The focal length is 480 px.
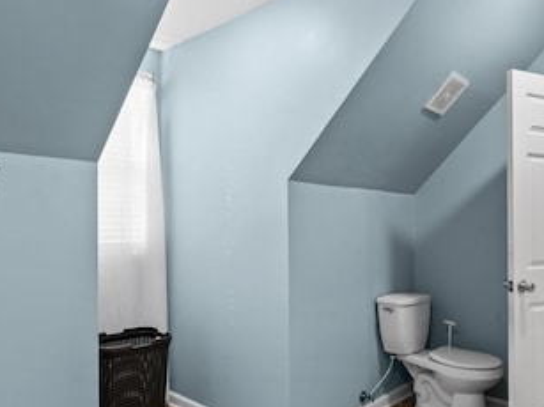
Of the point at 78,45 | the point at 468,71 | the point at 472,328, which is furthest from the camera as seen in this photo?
the point at 472,328

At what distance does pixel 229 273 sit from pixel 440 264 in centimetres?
150

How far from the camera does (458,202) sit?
126 inches

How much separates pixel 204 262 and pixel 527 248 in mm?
1791

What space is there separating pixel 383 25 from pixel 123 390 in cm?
221

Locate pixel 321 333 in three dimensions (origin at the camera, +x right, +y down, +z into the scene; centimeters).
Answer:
(28, 72, 261)

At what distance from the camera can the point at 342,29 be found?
226 cm

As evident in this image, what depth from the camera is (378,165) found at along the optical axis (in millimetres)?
2847

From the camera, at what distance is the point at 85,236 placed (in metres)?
1.67

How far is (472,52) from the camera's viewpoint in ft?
8.26

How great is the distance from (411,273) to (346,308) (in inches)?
32.7

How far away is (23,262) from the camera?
1.52m

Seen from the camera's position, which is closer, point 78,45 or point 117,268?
point 78,45

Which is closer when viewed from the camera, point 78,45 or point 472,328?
point 78,45

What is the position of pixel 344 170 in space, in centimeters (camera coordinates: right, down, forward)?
(41, -18, 269)

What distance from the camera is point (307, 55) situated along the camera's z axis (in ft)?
7.87

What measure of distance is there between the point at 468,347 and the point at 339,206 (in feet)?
4.52

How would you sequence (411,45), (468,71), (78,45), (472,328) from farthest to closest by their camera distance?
(472,328)
(468,71)
(411,45)
(78,45)

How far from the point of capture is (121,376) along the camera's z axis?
251cm

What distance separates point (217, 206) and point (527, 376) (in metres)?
1.88

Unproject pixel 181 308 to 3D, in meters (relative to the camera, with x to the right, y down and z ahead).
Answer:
(-0.57, 0.68, 3.09)

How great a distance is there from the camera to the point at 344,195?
2.81 metres
